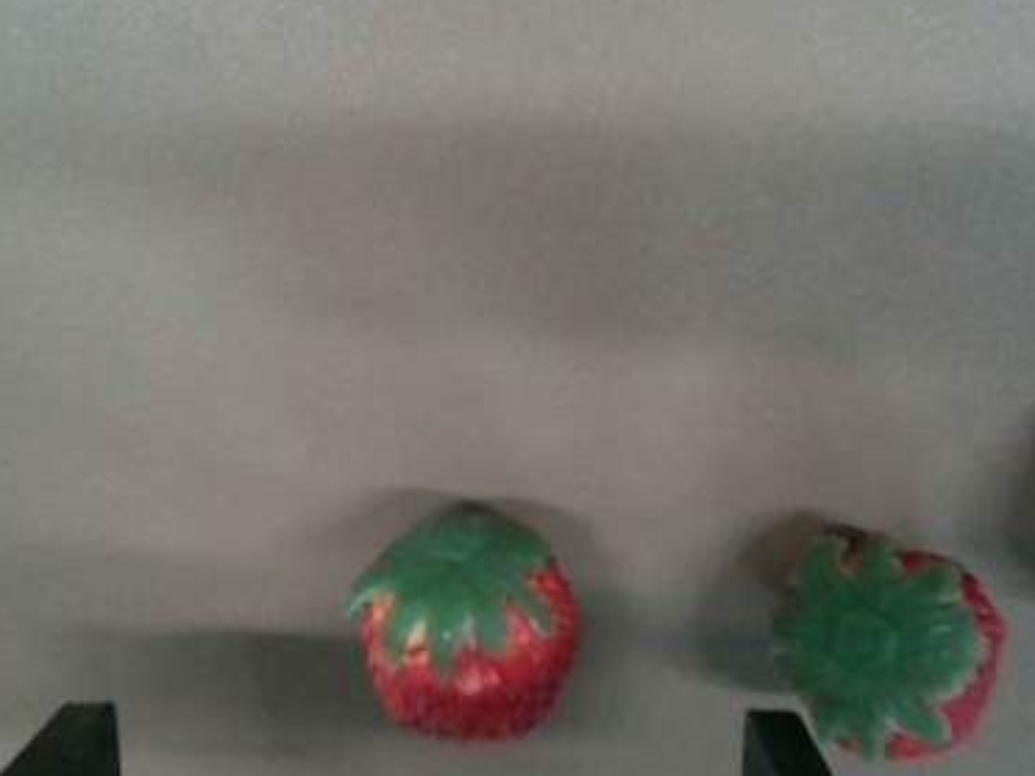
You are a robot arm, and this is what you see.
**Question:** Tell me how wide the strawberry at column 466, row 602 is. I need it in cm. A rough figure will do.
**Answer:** 3

